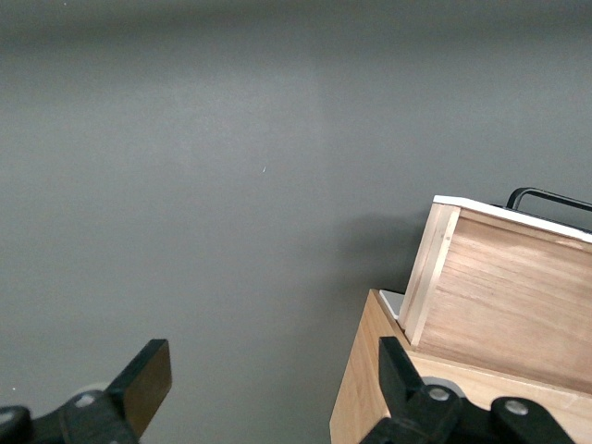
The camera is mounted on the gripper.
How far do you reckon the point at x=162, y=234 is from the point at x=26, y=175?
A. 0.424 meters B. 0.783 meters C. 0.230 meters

C.

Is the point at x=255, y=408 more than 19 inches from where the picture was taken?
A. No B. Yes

B.

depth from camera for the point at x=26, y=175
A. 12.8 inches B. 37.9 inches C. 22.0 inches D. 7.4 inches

C.

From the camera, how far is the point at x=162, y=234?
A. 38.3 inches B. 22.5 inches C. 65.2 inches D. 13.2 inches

B.

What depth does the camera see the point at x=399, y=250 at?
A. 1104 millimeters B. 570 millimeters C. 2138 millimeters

B.

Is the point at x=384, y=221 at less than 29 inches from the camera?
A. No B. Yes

B.

